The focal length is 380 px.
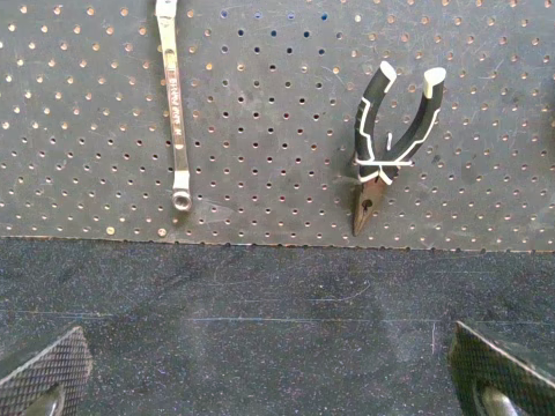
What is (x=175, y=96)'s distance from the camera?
29.6cm

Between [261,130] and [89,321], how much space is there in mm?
210

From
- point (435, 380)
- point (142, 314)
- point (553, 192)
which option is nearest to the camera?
point (435, 380)

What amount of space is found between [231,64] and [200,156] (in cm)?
8.5

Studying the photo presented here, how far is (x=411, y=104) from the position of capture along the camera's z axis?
0.321 meters

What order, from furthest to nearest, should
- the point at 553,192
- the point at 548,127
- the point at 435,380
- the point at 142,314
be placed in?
the point at 553,192 > the point at 548,127 > the point at 142,314 > the point at 435,380

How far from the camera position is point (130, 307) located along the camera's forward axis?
11.71 inches

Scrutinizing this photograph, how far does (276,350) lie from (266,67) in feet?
0.723

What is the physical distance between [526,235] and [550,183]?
0.183ft

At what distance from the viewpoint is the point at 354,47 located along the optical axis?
0.983 ft

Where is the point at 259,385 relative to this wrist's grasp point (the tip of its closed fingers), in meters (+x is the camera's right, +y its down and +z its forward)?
(-0.008, 0.082, 0.151)

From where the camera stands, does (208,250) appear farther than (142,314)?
Yes

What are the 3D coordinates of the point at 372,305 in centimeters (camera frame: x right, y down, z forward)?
(7.9, 8.1, 31.6)

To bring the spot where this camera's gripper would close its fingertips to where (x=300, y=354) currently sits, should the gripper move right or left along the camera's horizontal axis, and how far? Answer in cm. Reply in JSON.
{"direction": "right", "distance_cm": 2.0}

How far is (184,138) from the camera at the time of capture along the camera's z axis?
1.071 feet

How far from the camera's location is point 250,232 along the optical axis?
374 millimetres

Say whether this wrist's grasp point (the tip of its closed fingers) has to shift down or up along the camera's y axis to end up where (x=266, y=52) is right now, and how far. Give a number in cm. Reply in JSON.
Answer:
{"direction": "up", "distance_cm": 16.0}

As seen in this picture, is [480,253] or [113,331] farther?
[480,253]

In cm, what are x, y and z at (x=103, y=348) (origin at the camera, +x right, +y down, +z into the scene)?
(-12.6, 10.2, 26.4)

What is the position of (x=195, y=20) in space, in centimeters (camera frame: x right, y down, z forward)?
(-6.3, -14.6, 28.6)

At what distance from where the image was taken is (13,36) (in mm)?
285

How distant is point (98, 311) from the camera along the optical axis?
0.293m

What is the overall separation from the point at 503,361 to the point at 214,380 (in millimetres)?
211

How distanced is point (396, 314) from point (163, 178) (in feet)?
0.770

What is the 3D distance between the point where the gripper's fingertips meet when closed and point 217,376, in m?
0.177

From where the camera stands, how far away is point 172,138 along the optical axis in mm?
319

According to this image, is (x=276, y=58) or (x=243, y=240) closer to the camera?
(x=276, y=58)
